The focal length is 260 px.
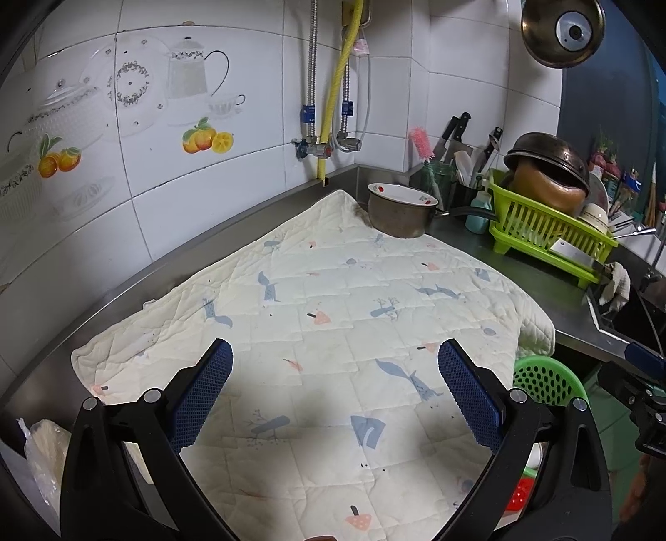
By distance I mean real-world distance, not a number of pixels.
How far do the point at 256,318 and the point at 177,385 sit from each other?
0.326 metres

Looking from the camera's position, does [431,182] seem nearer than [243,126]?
No

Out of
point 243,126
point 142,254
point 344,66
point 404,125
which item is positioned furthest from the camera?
point 404,125

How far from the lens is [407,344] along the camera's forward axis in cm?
35.7

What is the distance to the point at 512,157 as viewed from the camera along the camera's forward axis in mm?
504

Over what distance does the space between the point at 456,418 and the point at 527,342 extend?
0.298 meters

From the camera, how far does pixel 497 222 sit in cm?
55.9

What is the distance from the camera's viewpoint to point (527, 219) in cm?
49.1

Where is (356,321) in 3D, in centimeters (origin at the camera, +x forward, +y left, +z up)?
(39.5, -3.3, -8.2)

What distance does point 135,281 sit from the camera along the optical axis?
0.932 feet

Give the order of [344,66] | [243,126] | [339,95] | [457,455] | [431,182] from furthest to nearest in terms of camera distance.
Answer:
[431,182], [339,95], [344,66], [243,126], [457,455]

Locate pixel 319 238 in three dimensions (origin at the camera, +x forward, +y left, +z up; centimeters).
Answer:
(59.7, 3.7, 7.1)

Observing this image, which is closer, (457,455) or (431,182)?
(457,455)

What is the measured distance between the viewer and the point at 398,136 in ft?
2.132

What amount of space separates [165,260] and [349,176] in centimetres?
55.1

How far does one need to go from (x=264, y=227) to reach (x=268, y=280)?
0.106 m

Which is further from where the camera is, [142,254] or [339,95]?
[339,95]

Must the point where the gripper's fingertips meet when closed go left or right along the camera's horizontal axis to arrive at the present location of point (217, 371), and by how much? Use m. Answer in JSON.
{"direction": "left", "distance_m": 0.050}

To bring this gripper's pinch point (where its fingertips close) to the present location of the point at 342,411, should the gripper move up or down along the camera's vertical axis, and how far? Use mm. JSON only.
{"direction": "down", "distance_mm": 137}

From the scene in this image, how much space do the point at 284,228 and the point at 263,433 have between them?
401 millimetres

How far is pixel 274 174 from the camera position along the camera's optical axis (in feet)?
1.623

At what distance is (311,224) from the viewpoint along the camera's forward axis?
0.598 m

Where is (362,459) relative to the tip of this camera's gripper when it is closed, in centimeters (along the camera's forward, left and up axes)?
(9.4, -3.0, -17.5)

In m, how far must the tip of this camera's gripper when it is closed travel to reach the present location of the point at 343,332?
0.253

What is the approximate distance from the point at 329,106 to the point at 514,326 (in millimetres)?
594

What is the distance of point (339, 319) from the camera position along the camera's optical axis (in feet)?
1.297

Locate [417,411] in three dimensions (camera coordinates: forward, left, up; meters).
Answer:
(0.271, -0.102, -0.177)
